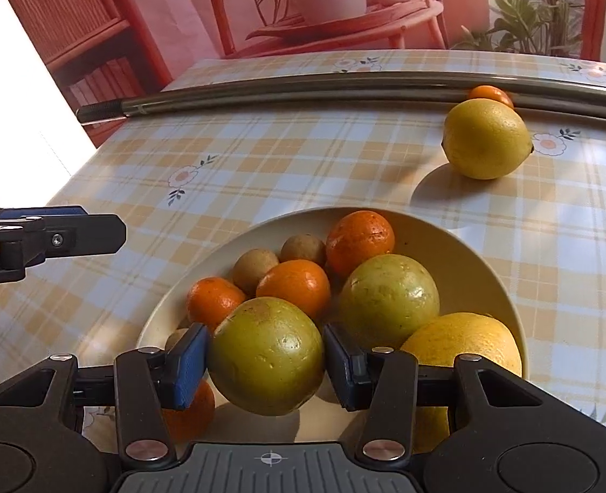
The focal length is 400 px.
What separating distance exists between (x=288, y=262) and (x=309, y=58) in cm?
37.9

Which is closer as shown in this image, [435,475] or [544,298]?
[435,475]

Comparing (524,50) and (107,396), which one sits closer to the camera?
(107,396)

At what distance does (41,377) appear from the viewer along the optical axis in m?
0.071

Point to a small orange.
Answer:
(491, 95)

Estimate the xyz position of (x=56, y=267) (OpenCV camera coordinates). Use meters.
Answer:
(-0.229, 0.020, 0.326)

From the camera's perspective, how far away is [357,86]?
0.357 metres

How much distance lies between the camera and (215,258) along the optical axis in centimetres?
24.3

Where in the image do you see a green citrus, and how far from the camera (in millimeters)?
(388, 300), 174 millimeters

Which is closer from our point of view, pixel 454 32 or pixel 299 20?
pixel 299 20

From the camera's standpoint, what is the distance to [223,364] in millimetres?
120

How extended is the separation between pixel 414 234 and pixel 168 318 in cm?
15.0

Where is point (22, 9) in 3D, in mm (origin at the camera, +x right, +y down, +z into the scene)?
(-476, -413, 478)

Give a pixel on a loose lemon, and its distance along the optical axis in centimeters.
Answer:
(486, 138), 23.0 centimeters

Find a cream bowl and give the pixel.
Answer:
(474, 249)

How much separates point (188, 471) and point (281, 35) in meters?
0.720

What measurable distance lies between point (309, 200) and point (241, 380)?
0.645ft

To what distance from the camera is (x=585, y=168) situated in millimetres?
243

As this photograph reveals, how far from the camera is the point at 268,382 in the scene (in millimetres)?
116

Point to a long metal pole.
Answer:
[339,87]

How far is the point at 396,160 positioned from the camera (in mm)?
303

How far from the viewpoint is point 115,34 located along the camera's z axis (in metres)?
0.567
